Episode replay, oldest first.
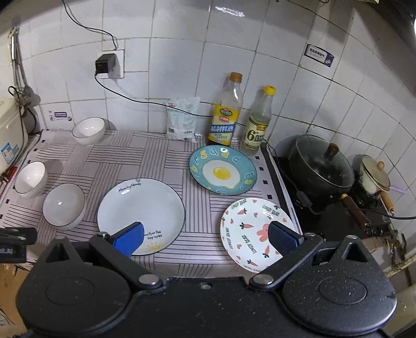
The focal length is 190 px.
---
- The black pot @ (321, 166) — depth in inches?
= 22.9
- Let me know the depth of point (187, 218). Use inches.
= 18.2
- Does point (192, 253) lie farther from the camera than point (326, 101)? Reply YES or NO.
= NO
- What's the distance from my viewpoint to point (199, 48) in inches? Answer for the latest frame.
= 18.0
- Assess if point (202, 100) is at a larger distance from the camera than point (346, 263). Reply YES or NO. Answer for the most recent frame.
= YES
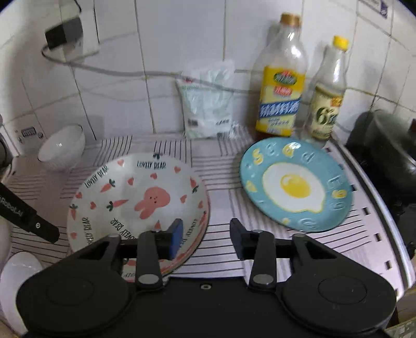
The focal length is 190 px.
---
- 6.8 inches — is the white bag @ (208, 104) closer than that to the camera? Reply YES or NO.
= NO
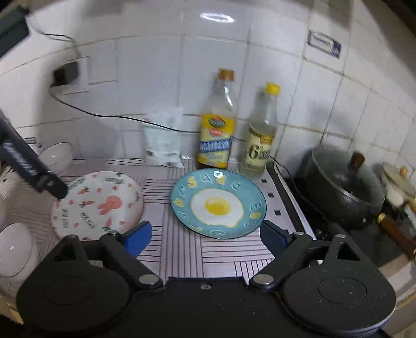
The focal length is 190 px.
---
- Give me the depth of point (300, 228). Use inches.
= 15.3
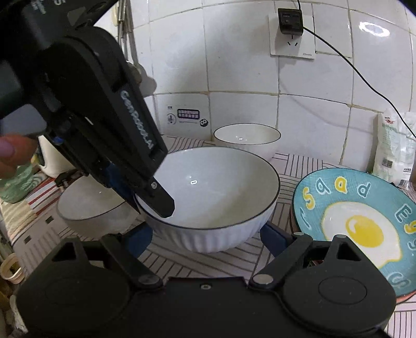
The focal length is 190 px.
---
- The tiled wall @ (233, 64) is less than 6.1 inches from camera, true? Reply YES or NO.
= NO
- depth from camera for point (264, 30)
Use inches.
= 10.9
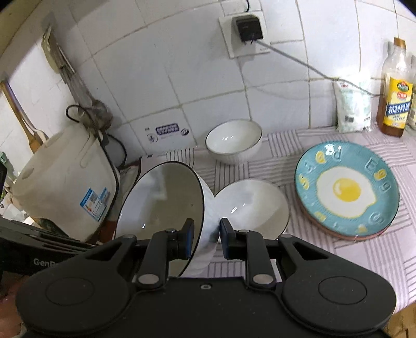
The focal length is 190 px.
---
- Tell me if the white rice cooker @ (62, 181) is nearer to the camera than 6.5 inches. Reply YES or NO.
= NO
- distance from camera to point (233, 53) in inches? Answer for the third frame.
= 14.9
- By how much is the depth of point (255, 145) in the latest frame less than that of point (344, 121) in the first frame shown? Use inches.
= 11.2
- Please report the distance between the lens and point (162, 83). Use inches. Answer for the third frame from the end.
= 16.2
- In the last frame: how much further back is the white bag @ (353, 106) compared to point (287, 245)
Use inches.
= 9.4
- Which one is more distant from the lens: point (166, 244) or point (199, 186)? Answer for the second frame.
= point (199, 186)
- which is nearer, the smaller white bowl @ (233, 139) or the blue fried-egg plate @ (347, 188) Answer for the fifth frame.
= blue fried-egg plate
